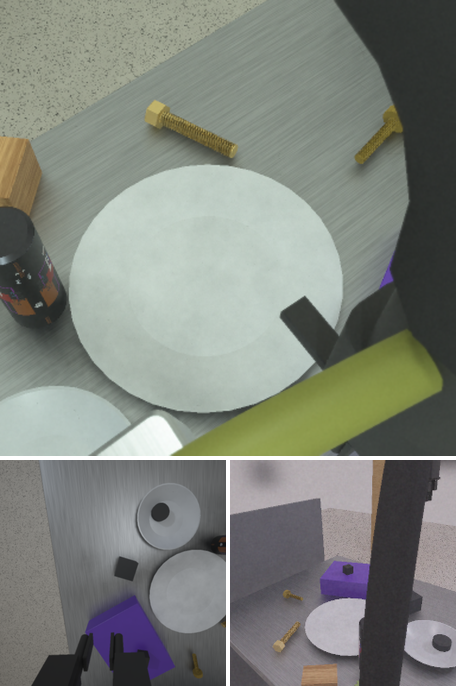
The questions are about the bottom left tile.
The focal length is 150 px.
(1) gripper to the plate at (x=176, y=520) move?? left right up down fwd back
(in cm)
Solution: right: 17, up: 11 and forward: 33
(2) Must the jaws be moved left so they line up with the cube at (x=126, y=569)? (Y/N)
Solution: N
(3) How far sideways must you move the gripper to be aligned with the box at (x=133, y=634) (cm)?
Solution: right: 5
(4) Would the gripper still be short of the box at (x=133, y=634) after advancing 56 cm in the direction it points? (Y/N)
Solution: N
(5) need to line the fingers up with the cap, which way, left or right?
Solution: right
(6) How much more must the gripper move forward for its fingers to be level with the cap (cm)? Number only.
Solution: 32
